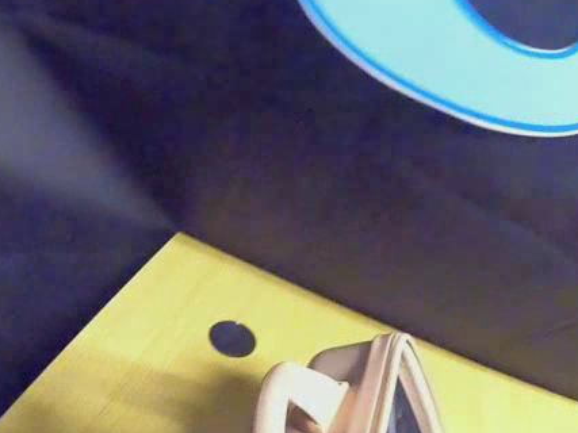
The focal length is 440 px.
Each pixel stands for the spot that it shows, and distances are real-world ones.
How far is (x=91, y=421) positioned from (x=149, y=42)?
1.314 feet

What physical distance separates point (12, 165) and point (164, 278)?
9.93 inches

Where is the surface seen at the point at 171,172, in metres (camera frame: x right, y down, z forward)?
(-0.132, -0.058, 0.476)

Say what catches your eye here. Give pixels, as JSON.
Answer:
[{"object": "lid", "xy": [401, 416]}]

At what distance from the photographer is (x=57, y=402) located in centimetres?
33.4

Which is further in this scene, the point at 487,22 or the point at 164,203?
the point at 164,203

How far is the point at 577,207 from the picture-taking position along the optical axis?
1.109 ft

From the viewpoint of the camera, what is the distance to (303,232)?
1.616ft

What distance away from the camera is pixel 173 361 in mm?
432

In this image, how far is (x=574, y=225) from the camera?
1.154 ft

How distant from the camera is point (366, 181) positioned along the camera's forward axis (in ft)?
1.318

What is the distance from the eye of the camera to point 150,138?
438mm

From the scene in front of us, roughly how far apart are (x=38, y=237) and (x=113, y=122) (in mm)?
217

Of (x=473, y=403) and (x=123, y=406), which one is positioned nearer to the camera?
(x=123, y=406)

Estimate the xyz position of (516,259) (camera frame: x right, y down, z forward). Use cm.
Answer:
(23.6, 4.4, 40.4)

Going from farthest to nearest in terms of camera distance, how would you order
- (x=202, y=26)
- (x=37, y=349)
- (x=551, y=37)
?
(x=37, y=349), (x=202, y=26), (x=551, y=37)

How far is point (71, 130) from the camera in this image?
0.435m

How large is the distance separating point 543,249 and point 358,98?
0.817 feet
